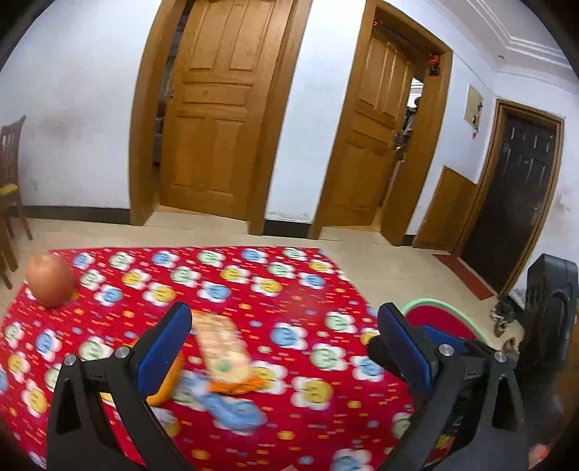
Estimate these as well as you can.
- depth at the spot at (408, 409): 0.157 m.
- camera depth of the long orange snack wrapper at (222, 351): 0.178 m.
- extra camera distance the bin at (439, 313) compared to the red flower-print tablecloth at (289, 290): 0.051 m.
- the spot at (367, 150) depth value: 1.758 m.
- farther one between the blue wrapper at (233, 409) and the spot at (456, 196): The spot at (456, 196).
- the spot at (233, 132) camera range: 1.421 m.
